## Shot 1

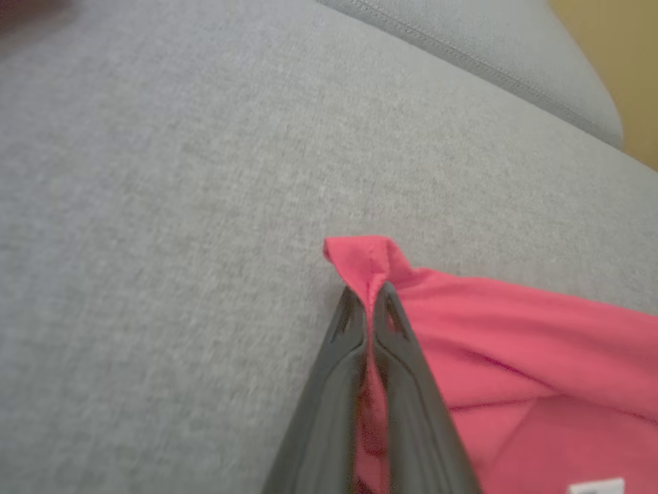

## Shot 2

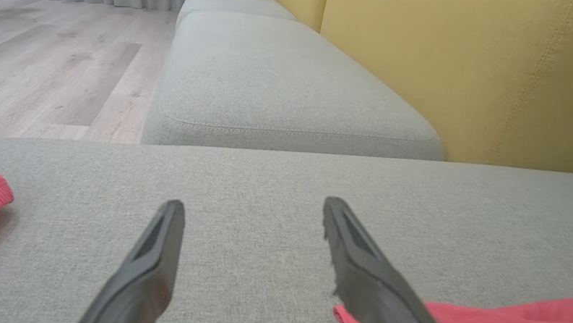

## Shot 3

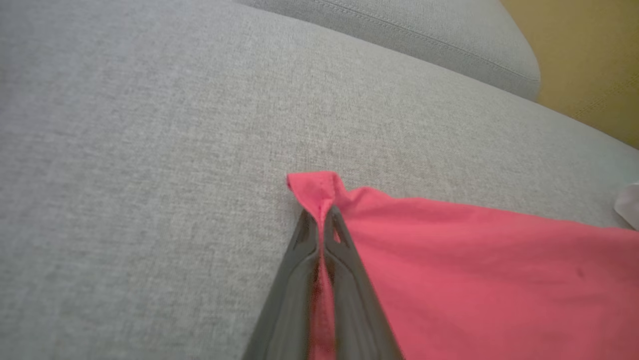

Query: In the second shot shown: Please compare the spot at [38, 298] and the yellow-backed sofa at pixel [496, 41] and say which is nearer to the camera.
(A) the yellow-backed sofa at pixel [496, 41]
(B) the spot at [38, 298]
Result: (B) the spot at [38, 298]
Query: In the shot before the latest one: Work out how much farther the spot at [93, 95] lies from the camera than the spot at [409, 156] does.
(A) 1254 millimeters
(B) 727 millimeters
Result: (B) 727 millimeters
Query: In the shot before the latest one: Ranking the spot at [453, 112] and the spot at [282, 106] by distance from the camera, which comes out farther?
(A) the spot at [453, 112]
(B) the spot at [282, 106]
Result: (A) the spot at [453, 112]
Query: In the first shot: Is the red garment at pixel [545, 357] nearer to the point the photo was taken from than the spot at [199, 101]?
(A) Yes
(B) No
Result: (A) Yes
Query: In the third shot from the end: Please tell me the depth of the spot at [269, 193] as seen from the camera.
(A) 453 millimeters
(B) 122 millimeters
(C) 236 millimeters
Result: (B) 122 millimeters
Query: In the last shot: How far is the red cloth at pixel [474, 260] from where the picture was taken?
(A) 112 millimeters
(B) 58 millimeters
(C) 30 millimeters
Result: (A) 112 millimeters
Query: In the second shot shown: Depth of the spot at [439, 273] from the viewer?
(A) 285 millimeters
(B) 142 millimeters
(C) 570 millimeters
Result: (A) 285 millimeters
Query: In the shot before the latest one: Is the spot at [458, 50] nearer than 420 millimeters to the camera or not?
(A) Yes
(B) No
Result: (B) No
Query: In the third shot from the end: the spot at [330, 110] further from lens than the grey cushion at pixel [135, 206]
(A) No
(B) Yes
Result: (B) Yes
